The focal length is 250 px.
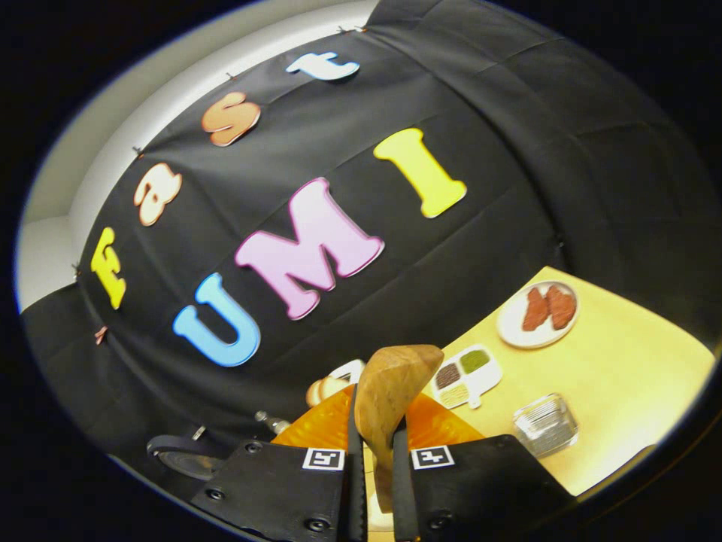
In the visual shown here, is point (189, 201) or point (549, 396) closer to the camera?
point (549, 396)

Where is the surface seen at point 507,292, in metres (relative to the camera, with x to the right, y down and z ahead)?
(0.506, 0.082, 0.726)

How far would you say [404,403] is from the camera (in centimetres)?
8.4

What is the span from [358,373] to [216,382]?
600 mm

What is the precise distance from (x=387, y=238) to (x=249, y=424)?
1.03m

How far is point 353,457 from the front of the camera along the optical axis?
62 mm

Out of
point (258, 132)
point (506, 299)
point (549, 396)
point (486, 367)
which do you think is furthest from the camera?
point (506, 299)

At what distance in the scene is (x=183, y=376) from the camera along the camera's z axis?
2.214 ft

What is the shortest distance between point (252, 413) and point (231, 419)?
16.8 cm

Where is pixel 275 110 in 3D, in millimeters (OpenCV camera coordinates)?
(-308, -635, 622)

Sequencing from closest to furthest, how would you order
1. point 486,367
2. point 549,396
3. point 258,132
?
point 549,396, point 486,367, point 258,132

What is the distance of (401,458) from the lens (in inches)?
2.37

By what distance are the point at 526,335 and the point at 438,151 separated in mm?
654

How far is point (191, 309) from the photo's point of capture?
25.77 inches

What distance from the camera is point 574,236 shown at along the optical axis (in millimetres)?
625

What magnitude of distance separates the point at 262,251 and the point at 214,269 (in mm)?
181

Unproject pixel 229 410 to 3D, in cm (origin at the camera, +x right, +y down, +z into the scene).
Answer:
(-56.5, 65.4, 73.7)

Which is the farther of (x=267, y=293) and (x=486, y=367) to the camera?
(x=267, y=293)

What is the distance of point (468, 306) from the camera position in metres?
0.72

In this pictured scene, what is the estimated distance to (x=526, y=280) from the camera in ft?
2.39

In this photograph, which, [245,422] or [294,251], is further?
[245,422]

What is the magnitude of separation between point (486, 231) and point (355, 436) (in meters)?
0.77

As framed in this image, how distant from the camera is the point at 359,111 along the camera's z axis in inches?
25.25
